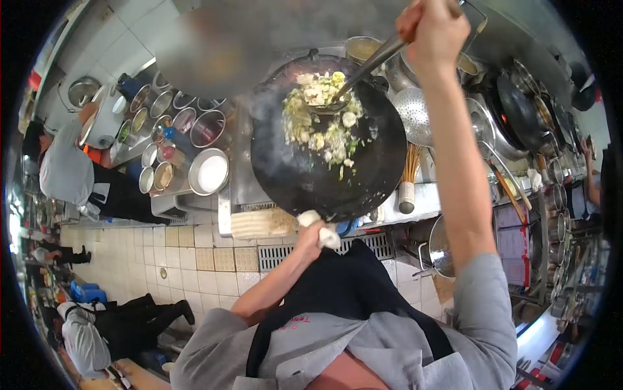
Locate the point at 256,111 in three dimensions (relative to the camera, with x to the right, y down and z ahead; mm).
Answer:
(-155, -232, 511)

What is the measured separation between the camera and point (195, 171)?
650mm

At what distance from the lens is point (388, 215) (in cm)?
55.9

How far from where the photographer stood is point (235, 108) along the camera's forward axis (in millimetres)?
762

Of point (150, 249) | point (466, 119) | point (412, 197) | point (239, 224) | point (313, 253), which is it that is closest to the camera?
point (466, 119)

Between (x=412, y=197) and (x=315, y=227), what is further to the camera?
(x=412, y=197)

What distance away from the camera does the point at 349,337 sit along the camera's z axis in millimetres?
167

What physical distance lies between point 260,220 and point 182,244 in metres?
1.34

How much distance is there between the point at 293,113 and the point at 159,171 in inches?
24.84

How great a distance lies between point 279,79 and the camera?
2.177 feet

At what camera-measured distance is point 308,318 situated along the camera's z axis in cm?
22.1

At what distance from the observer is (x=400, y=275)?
4.160 feet

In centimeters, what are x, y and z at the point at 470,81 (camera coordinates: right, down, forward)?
(83.5, -59.4, 66.5)

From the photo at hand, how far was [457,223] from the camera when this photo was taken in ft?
0.74

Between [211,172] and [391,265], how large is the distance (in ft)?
4.10

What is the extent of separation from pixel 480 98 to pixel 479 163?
0.89 meters

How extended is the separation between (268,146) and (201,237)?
51.77 inches

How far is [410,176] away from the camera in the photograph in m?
0.59

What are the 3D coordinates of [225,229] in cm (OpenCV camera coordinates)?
(-30.6, 12.2, 66.1)

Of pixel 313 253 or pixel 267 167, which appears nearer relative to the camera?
pixel 313 253

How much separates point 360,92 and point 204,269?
5.330 ft

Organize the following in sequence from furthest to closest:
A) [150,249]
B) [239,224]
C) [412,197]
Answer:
[150,249], [239,224], [412,197]
